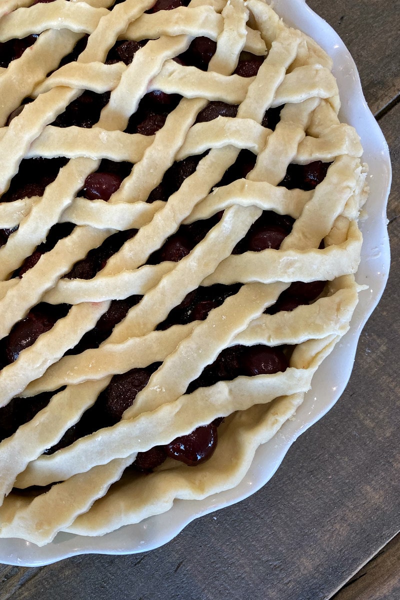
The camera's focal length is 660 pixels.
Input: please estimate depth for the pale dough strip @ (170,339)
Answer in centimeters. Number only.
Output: 27.7
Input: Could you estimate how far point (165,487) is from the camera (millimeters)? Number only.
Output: 281
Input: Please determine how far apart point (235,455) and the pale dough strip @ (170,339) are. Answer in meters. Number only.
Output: 0.059
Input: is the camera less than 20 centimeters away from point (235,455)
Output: no
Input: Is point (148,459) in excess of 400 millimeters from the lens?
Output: no
